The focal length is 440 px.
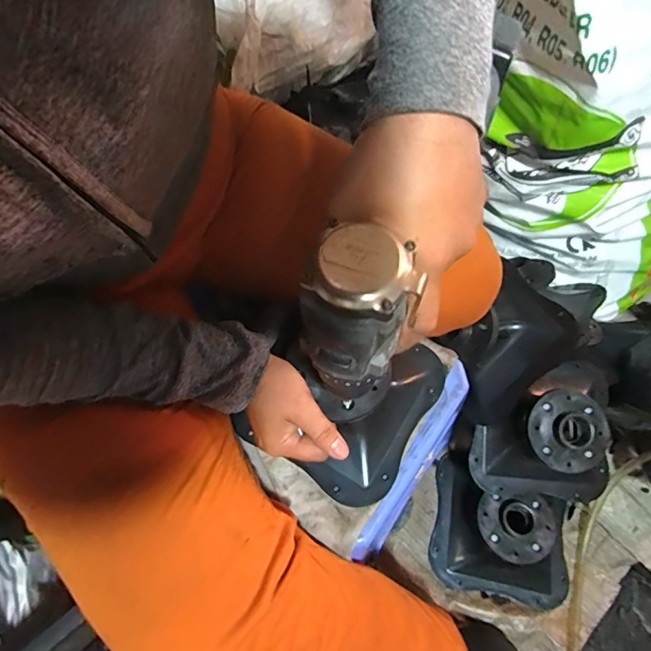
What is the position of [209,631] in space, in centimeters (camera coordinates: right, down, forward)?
(-7.4, 19.6, 28.4)

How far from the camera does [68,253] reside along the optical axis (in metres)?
0.23

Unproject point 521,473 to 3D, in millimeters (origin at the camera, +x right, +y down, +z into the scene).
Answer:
(260, 197, 591)

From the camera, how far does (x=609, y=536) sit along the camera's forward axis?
63.5 cm

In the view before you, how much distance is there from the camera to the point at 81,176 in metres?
0.19

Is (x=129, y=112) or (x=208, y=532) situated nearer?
(x=129, y=112)

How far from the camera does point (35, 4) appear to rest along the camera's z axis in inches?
6.51

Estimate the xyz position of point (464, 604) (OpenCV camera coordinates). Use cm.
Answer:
(18.6, 37.4, 59.6)

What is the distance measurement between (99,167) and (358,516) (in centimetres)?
35.6

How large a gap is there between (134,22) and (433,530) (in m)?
0.67

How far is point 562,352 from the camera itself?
531 mm

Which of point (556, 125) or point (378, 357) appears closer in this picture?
point (378, 357)

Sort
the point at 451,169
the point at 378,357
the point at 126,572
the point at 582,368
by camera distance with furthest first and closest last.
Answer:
the point at 582,368, the point at 126,572, the point at 378,357, the point at 451,169

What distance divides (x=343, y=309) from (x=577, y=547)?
638 mm

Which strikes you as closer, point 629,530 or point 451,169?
point 451,169

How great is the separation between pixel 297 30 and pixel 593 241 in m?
0.64

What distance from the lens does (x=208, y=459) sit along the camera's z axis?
1.158 ft

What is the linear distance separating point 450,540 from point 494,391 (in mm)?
228

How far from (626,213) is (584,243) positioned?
7.1 cm

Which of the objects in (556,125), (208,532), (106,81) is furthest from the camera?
(556,125)

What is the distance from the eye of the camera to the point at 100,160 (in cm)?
19.6

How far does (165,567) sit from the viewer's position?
0.29m

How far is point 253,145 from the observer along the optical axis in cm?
44.7
